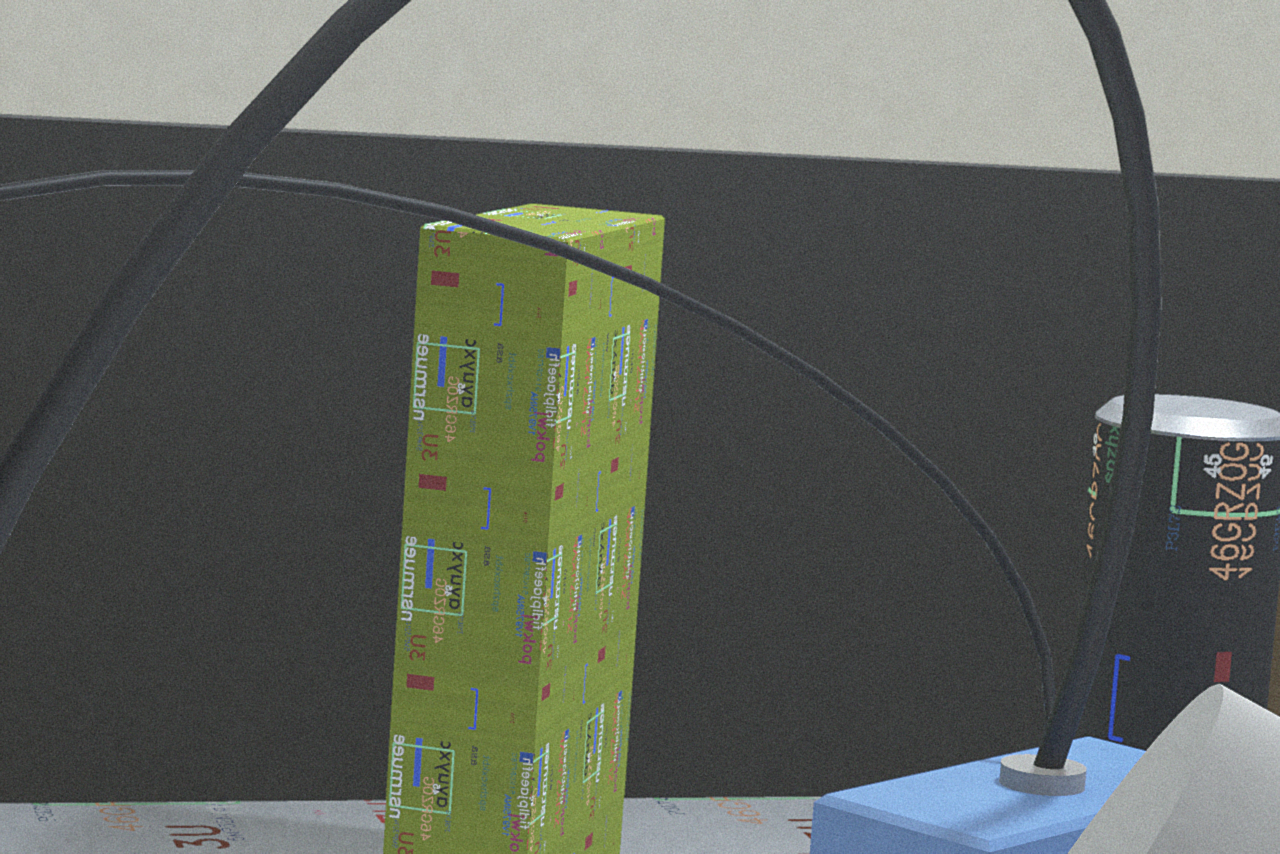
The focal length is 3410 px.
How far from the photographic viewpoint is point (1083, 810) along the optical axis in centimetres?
79.8

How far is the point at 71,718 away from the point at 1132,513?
2.022 ft

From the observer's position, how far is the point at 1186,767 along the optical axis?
0.27m

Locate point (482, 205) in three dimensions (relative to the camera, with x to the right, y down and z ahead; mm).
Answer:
(-61, -86, 1322)

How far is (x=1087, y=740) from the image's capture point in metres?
0.87

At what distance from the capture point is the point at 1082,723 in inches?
36.22

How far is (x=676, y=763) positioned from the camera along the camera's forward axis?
138.2 cm

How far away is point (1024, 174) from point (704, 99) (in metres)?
2.12

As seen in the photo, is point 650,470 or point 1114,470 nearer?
point 1114,470

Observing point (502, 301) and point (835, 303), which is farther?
point (835, 303)

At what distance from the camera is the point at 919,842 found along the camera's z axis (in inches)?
30.54

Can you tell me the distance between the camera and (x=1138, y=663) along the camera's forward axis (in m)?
0.91

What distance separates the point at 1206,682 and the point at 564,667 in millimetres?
176

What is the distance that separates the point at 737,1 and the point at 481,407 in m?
2.70

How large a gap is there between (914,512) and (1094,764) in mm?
553

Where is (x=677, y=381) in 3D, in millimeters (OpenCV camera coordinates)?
(15, -18, 1357)

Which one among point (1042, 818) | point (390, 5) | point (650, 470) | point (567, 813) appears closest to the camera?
point (390, 5)

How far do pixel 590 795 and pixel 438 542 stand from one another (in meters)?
0.10

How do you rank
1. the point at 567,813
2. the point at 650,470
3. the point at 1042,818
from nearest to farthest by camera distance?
the point at 1042,818 < the point at 567,813 < the point at 650,470

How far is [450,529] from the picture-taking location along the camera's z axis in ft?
2.73

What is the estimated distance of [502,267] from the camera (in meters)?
0.82

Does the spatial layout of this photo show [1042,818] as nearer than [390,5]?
No

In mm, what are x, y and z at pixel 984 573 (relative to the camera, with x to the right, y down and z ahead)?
(142, 61, 1409)
